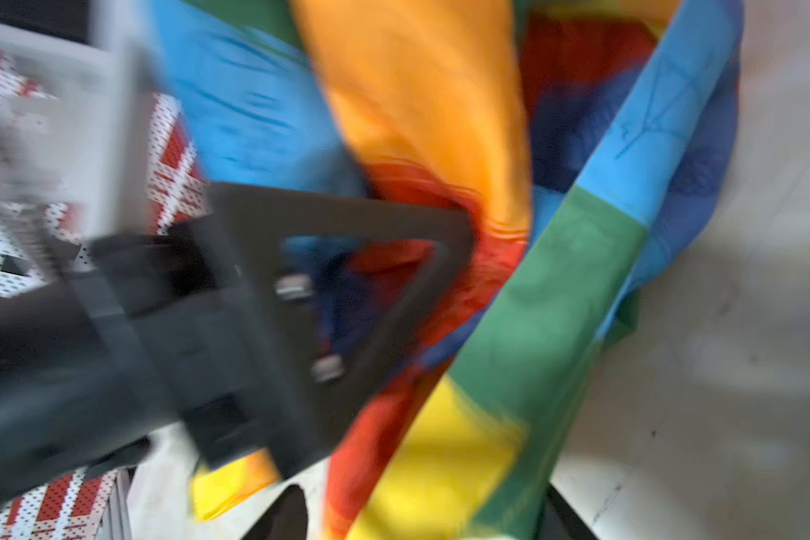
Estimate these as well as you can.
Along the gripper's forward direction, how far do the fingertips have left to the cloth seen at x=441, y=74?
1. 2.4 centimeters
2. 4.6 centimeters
2

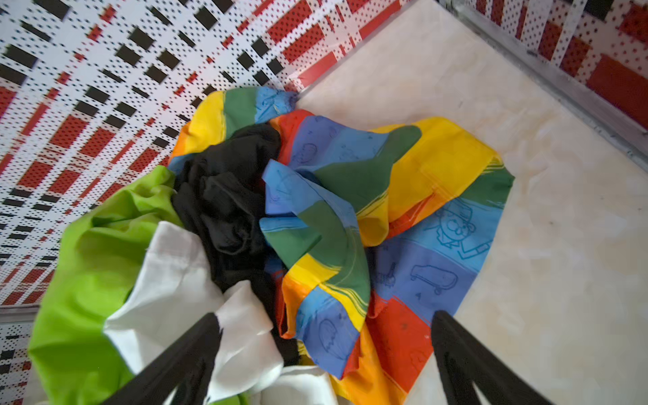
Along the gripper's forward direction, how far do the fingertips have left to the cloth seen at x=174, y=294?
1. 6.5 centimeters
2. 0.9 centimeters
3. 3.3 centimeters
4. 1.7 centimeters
1

